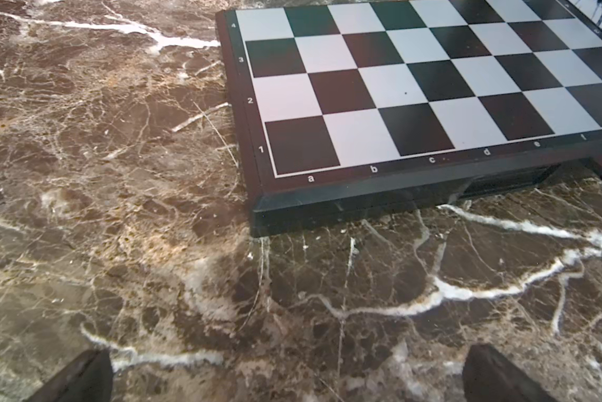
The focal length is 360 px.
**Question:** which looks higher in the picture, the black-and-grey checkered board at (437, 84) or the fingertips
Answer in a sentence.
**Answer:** In the picture, the black-and-grey checkered board at (437, 84) appears higher than the fingertips.

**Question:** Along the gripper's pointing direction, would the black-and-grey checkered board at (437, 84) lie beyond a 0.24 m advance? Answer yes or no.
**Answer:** No

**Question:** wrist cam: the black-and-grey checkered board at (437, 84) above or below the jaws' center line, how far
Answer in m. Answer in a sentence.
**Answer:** Go 0.031 m up.

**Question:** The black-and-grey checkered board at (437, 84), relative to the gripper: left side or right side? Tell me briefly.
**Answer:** Should be right.

